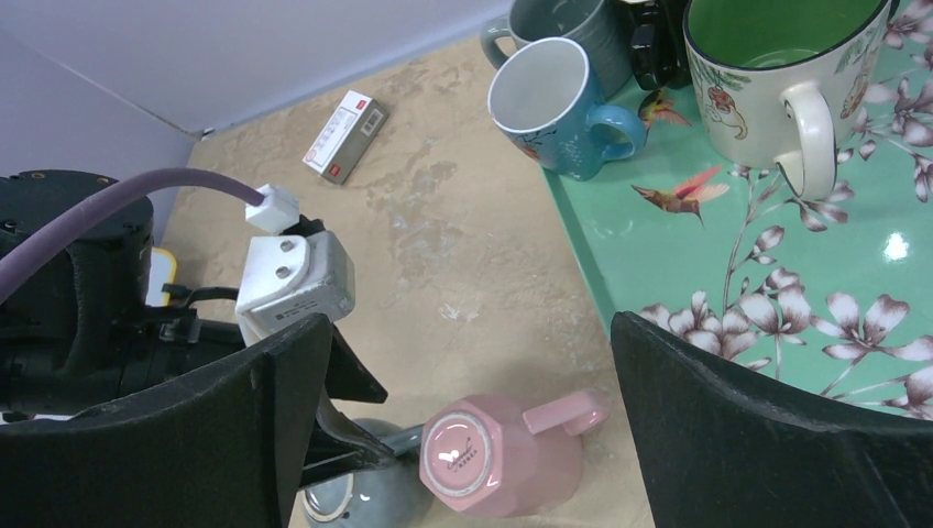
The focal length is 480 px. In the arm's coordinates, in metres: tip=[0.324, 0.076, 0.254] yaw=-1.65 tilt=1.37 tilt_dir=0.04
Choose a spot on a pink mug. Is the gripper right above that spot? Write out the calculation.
Pink mug: at (500, 470)
Spot straight below the gripper: (649, 415)
Gap right in the picture ≈ -0.064 m
Gap up in the picture ≈ -0.037 m
Picture right, in the arm's axes = (cos(yaw), sin(yaw)) = (cos(-1.65), sin(-1.65)) = (-0.079, -0.997)
Picture up, in the arm's axes = (-sin(yaw), cos(yaw)) = (0.997, -0.079)
Move = gap right * picture right + gap up * picture up = -0.064 * (-0.079, -0.997) + (-0.037) * (0.997, -0.079) = (-0.032, 0.067) m
New position = tip + move = (0.324, 0.076) + (-0.032, 0.067) = (0.292, 0.143) m
Distance to move = sqrt((-0.032)^2 + 0.067^2) = 0.074 m
Lined up (within 0.02 m)? 0.074 >= 0.02, so no
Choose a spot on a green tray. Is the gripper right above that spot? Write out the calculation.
Green tray: at (811, 270)
Spot straight below the gripper: (649, 415)
Gap right in the picture ≈ 0.119 m
Gap up in the picture ≈ 0.083 m
Picture right, in the arm's axes = (cos(yaw), sin(yaw)) = (cos(-1.65), sin(-1.65)) = (-0.079, -0.997)
Picture up, in the arm's axes = (-sin(yaw), cos(yaw)) = (0.997, -0.079)
Move = gap right * picture right + gap up * picture up = 0.119 * (-0.079, -0.997) + 0.083 * (0.997, -0.079) = (0.073, -0.125) m
New position = tip + move = (0.324, 0.076) + (0.073, -0.125) = (0.397, -0.049) m
Distance to move = sqrt(0.073^2 + (-0.125)^2) = 0.145 m
Lined up (within 0.02 m)? 0.145 >= 0.02, so no
